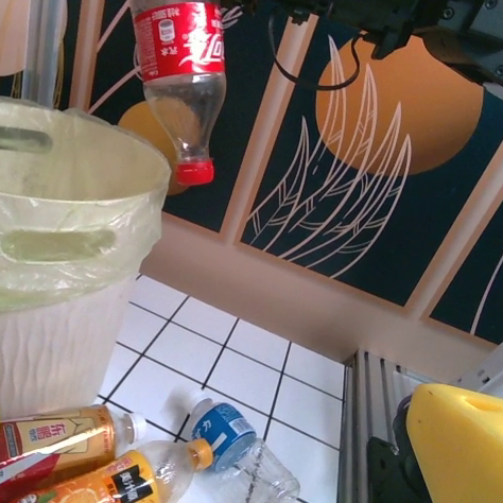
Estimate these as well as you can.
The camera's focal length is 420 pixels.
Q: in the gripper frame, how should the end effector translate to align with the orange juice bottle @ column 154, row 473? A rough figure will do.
Left 0.04 m, down 0.29 m.

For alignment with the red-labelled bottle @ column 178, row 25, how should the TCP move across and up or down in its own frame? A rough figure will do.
Left 0.02 m, up 0.08 m.

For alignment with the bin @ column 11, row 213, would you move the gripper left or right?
Left.

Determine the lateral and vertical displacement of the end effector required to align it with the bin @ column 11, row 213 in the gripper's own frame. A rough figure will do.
Left 0.13 m, down 0.03 m.

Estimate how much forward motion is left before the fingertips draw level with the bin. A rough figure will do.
0.20 m.

